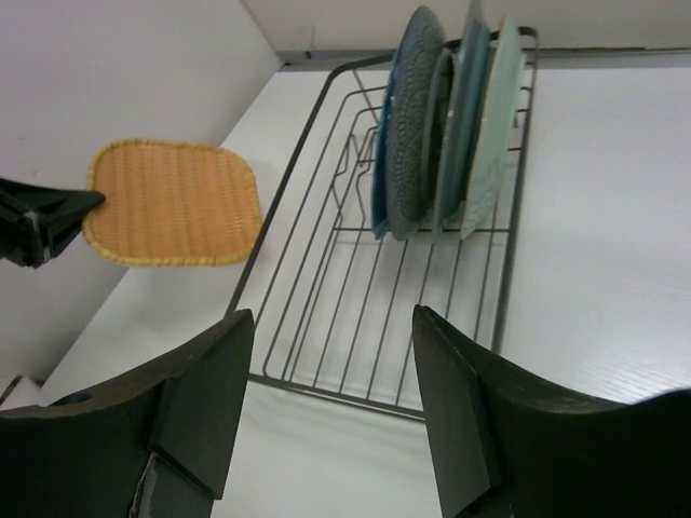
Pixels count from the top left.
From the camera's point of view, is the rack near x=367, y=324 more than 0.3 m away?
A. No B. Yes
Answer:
B
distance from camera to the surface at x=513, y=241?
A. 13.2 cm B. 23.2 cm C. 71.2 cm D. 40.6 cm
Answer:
D
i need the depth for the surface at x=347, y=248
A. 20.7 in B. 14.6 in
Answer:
A
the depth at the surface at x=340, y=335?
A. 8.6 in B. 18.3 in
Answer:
B
